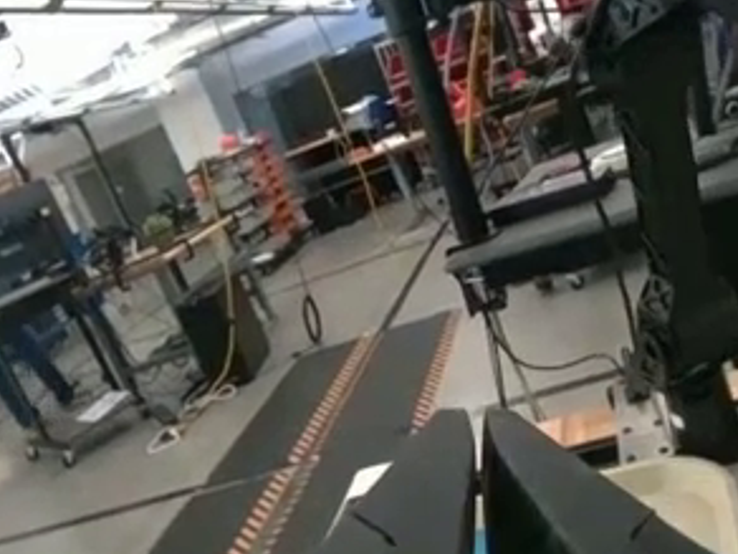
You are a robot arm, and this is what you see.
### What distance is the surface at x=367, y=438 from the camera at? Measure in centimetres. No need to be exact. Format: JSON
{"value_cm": 318}

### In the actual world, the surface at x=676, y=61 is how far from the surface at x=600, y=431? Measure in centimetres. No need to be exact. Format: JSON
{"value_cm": 40}

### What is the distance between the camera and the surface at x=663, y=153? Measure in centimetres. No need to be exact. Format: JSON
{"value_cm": 61}

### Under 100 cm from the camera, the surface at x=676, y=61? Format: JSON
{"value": true}

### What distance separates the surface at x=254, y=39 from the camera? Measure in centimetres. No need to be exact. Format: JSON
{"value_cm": 543}

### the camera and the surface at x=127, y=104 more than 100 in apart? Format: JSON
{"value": true}

